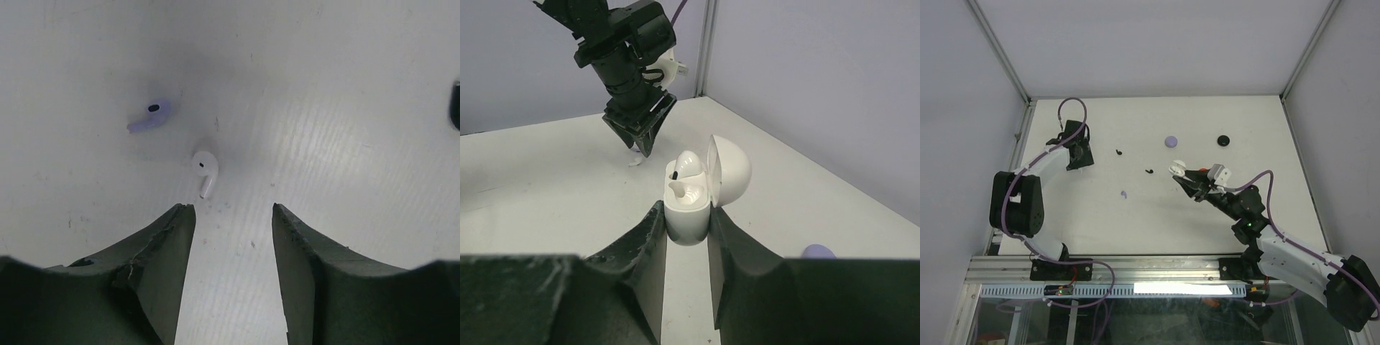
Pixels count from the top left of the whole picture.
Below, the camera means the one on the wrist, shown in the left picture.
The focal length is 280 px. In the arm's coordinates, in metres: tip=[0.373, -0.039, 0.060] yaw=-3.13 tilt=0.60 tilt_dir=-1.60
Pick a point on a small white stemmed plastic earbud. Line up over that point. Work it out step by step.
Small white stemmed plastic earbud: at (204, 167)
Where the gripper would land: (229, 184)
Gap right in the image ≈ -0.016 m
Gap up in the image ≈ 0.012 m
Image right, in the arm's axes = (cos(yaw), sin(yaw)) = (cos(-3.13), sin(-3.13)) = (-1.000, -0.012)
Image up, in the arm's axes = (-sin(yaw), cos(yaw)) = (0.012, -1.000)
Move = gap right × image right + gap up × image up = -0.016 × (-1.000, -0.012) + 0.012 × (0.012, -1.000) = (0.016, -0.012) m
Goal = tip + move = (0.373, -0.039) + (0.016, -0.012) = (0.389, -0.051) m
Distance to move = √(0.016² + (-0.012)²) = 0.02000 m
Already lined up (within 0.02 m)? 0.02000 ≥ 0.02, so no
